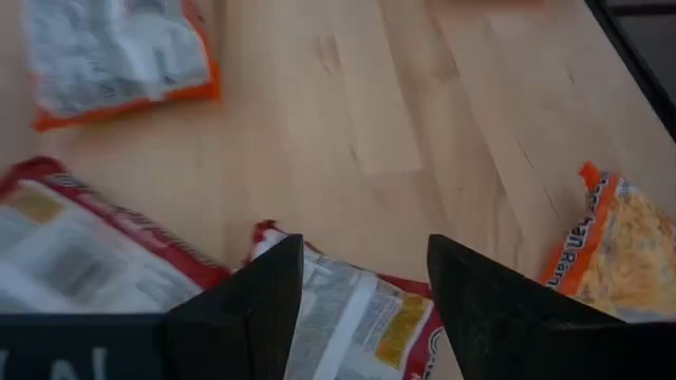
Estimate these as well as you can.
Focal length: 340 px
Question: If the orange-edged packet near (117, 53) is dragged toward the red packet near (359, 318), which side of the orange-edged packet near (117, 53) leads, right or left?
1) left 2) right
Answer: 2

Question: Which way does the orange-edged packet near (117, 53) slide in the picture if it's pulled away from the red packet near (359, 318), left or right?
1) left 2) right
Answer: 1

